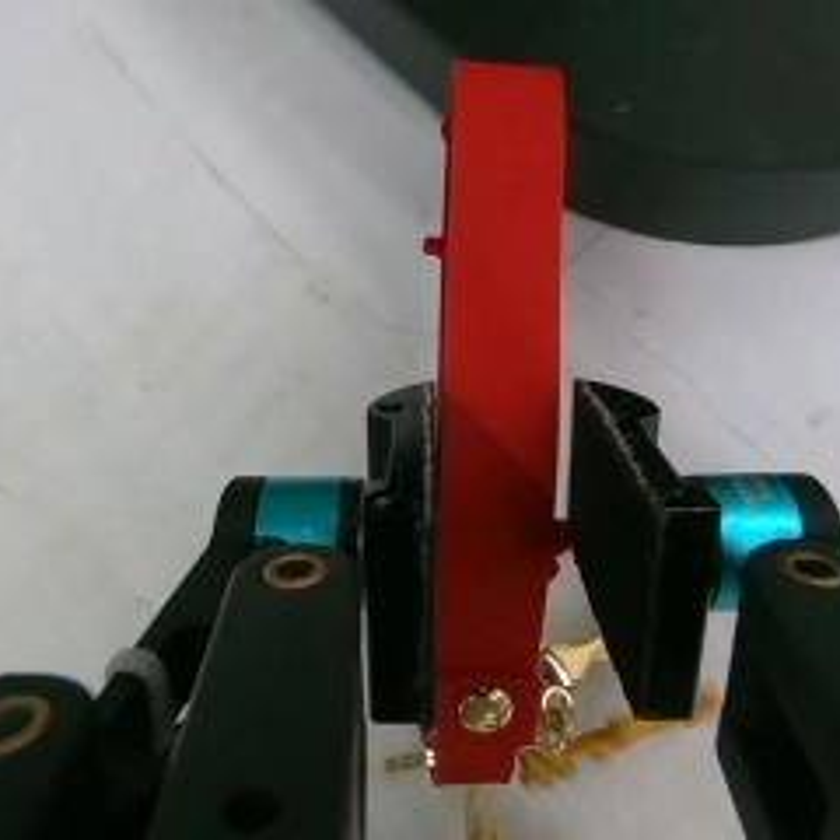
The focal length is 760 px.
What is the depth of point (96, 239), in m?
0.170
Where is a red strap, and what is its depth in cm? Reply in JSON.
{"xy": [495, 246], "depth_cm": 8.4}
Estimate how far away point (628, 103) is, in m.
0.160
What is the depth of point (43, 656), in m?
0.149
